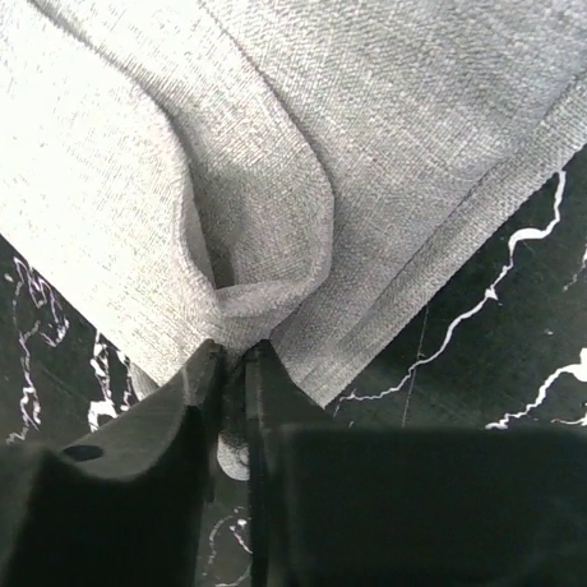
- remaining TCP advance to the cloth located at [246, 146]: 0.03 metres.
